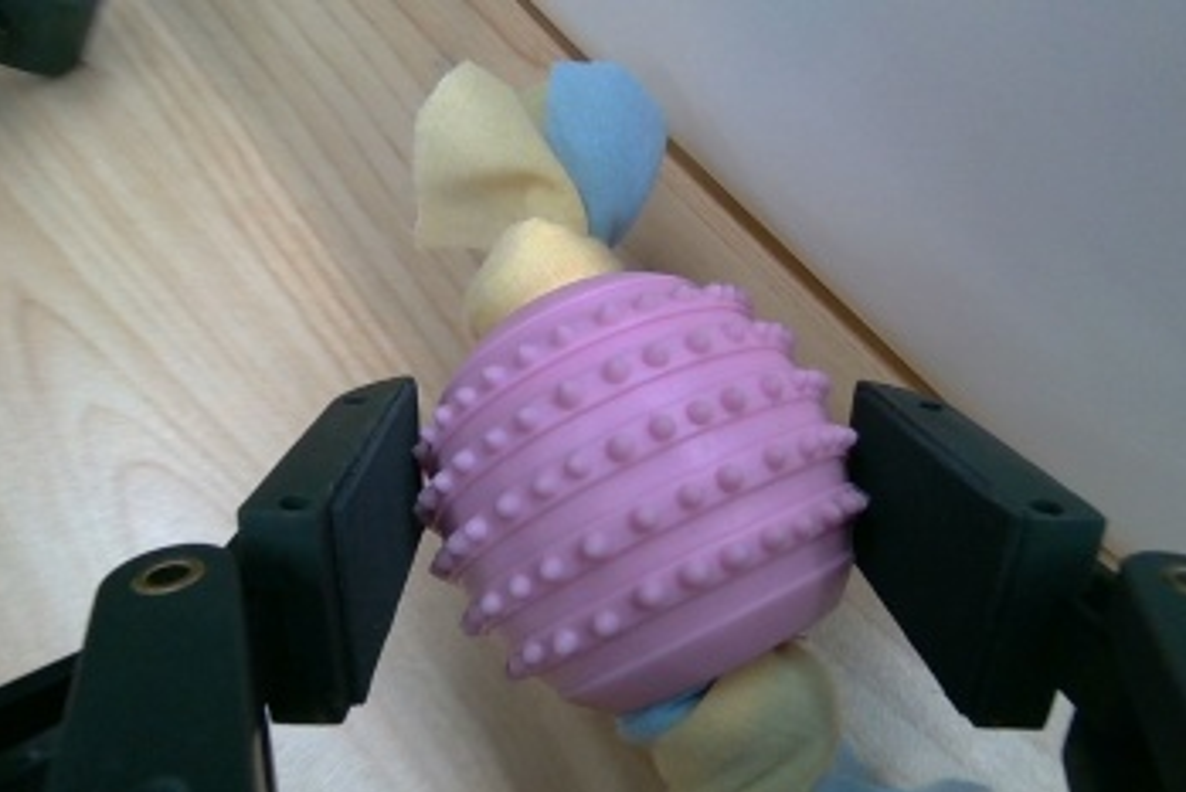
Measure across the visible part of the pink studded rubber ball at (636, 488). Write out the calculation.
Physical size ≈ 4.7 cm
Endpoints: (541, 297), (726, 668)
Size in pixels = √((726 − 541)² + (668 − 297)²) = 415 px
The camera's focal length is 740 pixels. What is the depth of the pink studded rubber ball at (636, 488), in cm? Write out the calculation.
Distance from the camera = focal length × physical size ÷ size in pixels = 740 × 4.7 ÷ 415 = 8.4 cm
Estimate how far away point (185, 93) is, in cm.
17.9
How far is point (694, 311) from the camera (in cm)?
8.9
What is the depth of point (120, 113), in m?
0.18
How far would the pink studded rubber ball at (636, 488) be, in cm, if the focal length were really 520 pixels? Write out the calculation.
Distance from the camera = focal length × physical size ÷ size in pixels = 520 × 4.7 ÷ 415 = 5.9 cm
